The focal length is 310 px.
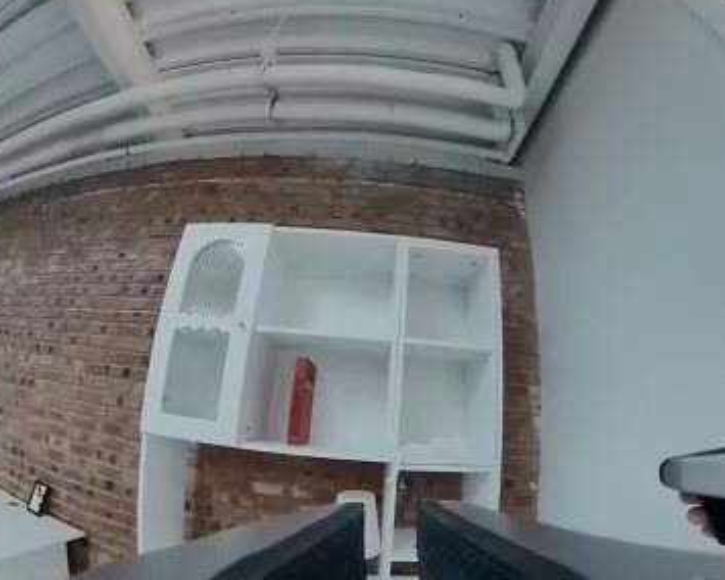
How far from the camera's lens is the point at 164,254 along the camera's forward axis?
4.272 ft

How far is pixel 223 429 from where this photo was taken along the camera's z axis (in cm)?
70.9

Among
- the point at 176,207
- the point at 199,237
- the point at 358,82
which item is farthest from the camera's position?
the point at 176,207

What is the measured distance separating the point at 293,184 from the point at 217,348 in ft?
2.963

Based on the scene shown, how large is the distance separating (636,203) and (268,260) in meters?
1.093

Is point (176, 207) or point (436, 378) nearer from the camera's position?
point (436, 378)

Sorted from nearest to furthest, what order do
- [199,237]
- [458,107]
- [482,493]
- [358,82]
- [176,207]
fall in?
1. [482,493]
2. [199,237]
3. [358,82]
4. [458,107]
5. [176,207]

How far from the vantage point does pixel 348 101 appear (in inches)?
48.47

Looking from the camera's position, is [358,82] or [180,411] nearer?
[180,411]

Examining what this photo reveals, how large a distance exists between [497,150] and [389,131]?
1.608 feet

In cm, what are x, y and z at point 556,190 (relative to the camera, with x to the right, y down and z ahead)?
(78.3, -44.5, 115.1)

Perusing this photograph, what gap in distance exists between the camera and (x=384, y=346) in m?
0.874

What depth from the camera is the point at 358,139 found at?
4.483ft

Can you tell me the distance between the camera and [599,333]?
789 millimetres

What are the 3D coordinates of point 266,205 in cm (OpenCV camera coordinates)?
(-42.8, -38.7, 139.3)

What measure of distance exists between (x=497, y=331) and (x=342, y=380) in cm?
53.0

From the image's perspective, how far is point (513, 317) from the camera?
1.172m

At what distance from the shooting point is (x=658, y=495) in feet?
1.380

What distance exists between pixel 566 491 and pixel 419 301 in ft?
2.795

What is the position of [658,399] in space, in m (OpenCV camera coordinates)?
(0.716, 0.226, 0.518)

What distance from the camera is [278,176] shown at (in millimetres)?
1465

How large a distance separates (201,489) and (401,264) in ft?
3.430

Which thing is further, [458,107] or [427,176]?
[427,176]
